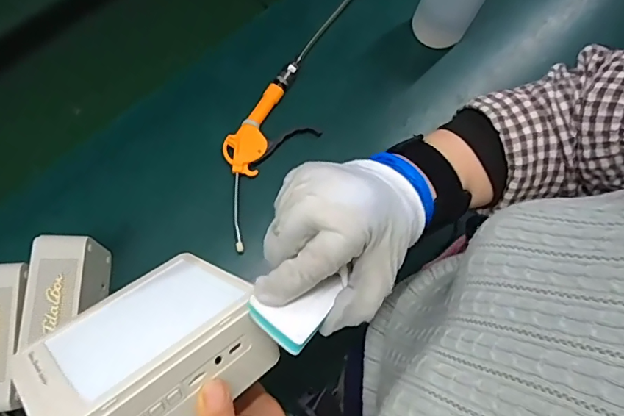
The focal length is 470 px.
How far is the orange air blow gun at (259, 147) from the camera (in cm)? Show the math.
Endpoints: (295, 62), (240, 253)
Actual size ≈ 25.7 cm
Size in the image = √((295 − 240)² + (253 − 62)²) = 199 px
Distance from the camera = focal length × actual size / size in the image = 470 × 25.7 / 199 = 60.7 cm
